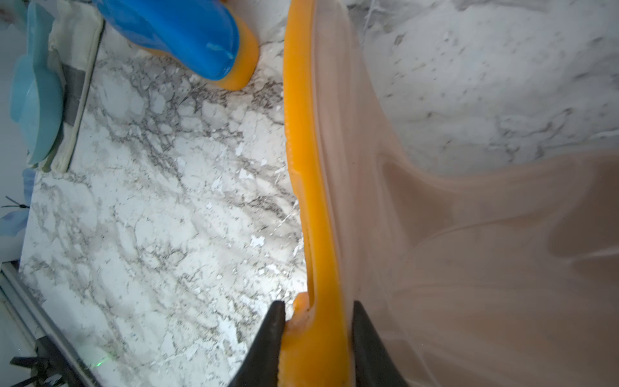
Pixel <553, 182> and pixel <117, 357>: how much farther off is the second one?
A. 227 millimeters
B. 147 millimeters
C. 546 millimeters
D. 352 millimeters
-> B. 147 millimeters
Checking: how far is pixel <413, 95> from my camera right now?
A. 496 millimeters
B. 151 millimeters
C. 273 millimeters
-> B. 151 millimeters
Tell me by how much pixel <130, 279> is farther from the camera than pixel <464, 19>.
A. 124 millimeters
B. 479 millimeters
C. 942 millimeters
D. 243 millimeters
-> A. 124 millimeters
